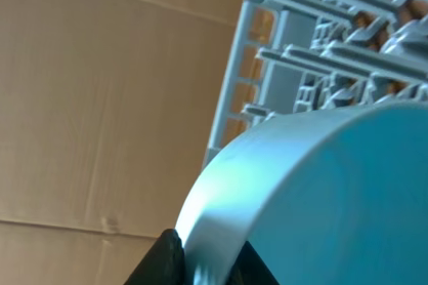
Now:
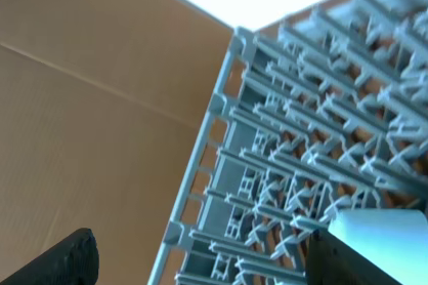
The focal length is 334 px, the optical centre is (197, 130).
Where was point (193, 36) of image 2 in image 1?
out of view
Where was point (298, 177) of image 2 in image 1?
[377, 80]
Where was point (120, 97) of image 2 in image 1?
[146, 4]
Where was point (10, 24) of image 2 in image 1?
out of view
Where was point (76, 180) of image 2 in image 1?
[112, 107]
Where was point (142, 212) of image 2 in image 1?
[191, 136]
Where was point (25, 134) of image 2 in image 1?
[47, 62]
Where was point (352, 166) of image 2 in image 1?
out of view
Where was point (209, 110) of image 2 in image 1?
out of view
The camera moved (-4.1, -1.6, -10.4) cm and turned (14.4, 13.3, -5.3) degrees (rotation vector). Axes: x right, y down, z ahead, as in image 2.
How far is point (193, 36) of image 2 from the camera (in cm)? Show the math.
In image 1: out of view, so can't triangulate
Depth by eye: about 66.0 cm
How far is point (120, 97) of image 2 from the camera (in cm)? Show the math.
In image 1: (146, 4)
Lens distortion: small
Corrected for the turn = (146, 4) rotated by (-14.4, -13.3, 5.3) degrees = (76, 81)
Shift in x = 76 - 120 = -44 px
Pixels from centre = 76 - 197 = -121 px
Depth = (focal length * move right - pixels from centre * move ahead) / shift = (334 * (-4.1) - (-121) * (-10.4)) / (-44) = (-1369.4 - 1258.4) / (-44) = -2627.8 / (-44) = 59.7 cm
